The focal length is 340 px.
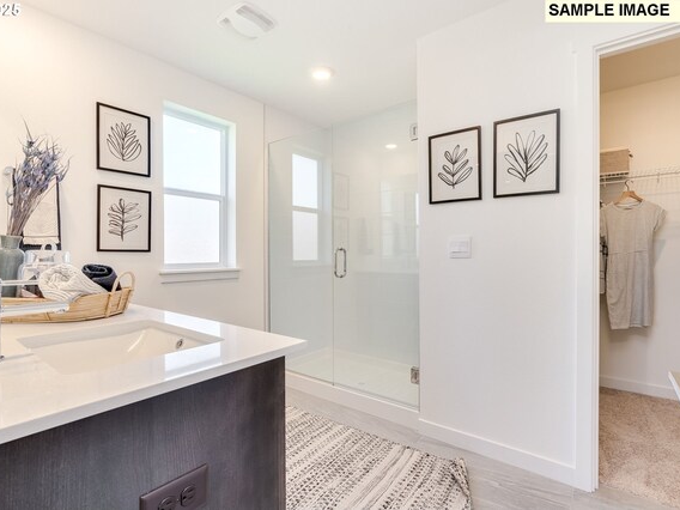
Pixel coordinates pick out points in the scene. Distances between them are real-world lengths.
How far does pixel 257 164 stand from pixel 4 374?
2.57 m

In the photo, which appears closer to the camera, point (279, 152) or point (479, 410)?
point (479, 410)

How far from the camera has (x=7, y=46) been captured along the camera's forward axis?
1822mm

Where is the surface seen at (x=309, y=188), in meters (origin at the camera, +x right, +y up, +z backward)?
(-0.28, 0.61, -3.19)

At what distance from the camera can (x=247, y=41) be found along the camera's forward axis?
7.12 ft

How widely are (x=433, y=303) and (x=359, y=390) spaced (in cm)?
97

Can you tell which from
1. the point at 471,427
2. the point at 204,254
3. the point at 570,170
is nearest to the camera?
the point at 570,170

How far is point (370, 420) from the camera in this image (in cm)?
231

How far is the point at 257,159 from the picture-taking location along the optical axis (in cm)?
307

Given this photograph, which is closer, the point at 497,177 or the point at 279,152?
the point at 497,177

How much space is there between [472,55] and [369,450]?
2282 mm

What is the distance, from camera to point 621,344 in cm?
274

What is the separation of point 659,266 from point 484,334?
1800 mm

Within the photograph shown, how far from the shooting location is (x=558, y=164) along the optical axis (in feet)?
5.39

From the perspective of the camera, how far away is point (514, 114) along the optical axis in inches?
70.1

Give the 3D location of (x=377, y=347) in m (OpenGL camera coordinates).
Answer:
(0.33, -0.80, -2.96)

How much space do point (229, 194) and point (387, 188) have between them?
1.33 m

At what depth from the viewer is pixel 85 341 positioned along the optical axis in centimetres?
119

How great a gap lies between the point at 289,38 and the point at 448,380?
2277mm

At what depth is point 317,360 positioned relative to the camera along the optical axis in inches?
119

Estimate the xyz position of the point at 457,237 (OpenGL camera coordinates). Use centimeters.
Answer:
(68, 10, -197)

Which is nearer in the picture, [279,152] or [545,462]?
[545,462]

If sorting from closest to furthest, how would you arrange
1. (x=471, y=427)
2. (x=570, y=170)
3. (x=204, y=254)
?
(x=570, y=170), (x=471, y=427), (x=204, y=254)
